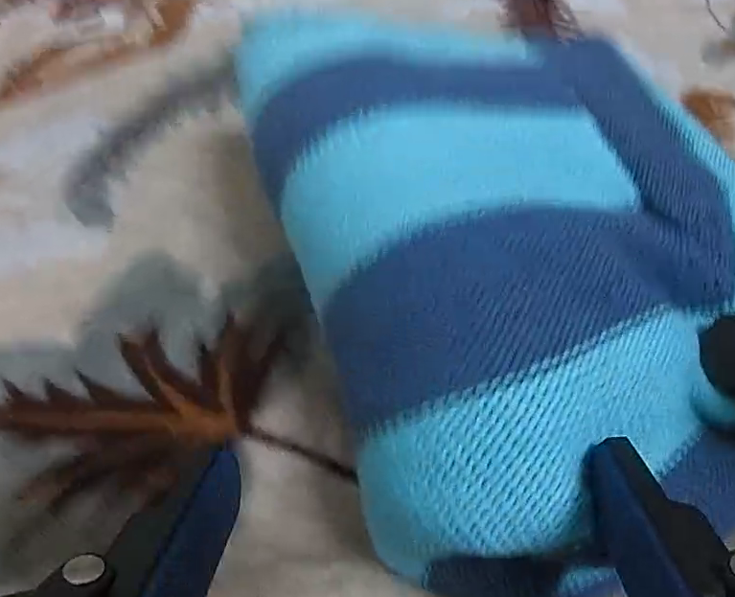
the spot at pixel <463, 412> depth ... 11.2 cm.
the spot at pixel <584, 186> z-depth ... 14.4 cm.
Euclidean distance the spot at pixel <390, 149> to the spot at pixel <146, 195> ... 13.0 cm.
the spot at pixel <254, 361> vs the spot at pixel <146, 195> closest ... The spot at pixel <254, 361>.
